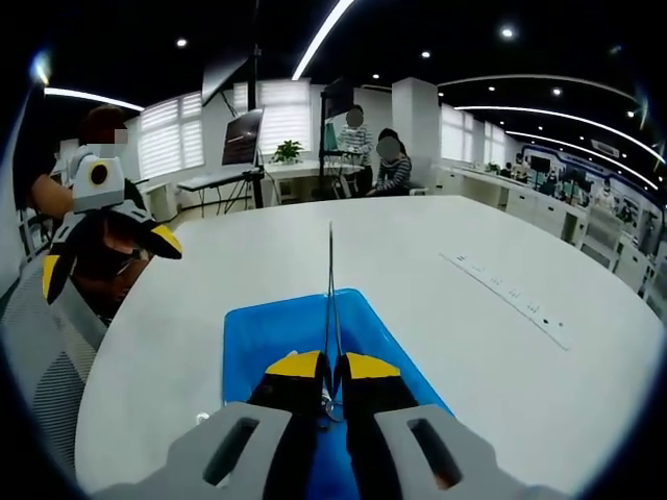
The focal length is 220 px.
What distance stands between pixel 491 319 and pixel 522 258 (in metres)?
0.267

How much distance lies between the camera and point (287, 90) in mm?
3418

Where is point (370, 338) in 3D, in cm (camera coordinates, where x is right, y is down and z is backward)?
(3.0, 6.8, -17.0)

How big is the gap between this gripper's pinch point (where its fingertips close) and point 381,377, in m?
0.048

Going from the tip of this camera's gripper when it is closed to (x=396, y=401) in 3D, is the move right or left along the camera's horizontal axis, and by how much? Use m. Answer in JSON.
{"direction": "right", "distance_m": 0.018}

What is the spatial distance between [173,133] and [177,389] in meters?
4.966

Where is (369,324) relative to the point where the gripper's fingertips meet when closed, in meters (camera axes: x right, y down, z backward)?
(0.025, -0.005, -0.046)

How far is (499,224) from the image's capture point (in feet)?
1.814

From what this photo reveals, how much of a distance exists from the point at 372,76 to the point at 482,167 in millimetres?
3288

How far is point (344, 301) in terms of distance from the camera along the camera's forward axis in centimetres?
19.8

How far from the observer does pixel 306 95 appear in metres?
3.576

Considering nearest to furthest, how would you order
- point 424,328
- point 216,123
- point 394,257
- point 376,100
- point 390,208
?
point 424,328 → point 394,257 → point 390,208 → point 216,123 → point 376,100

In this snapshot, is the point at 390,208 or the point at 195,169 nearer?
the point at 390,208

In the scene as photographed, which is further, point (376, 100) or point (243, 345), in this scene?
point (376, 100)

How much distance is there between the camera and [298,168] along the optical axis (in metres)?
2.139

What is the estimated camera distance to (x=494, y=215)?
2.160ft

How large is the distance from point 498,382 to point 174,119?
5221 mm

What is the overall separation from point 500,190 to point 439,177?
40.57 inches

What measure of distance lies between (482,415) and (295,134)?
4596 mm

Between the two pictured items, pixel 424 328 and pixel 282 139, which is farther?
pixel 282 139

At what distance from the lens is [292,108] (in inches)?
142.81

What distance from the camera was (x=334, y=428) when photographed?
0.405 feet

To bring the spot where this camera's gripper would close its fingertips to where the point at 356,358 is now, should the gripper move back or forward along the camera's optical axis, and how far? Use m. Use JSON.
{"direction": "back", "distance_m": 0.027}

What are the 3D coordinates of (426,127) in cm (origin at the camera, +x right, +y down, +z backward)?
(179.4, -246.7, -349.2)

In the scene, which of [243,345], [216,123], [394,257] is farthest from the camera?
[216,123]

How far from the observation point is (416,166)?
2070 mm

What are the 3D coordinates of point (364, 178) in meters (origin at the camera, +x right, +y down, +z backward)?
(0.337, -0.856, -2.363)
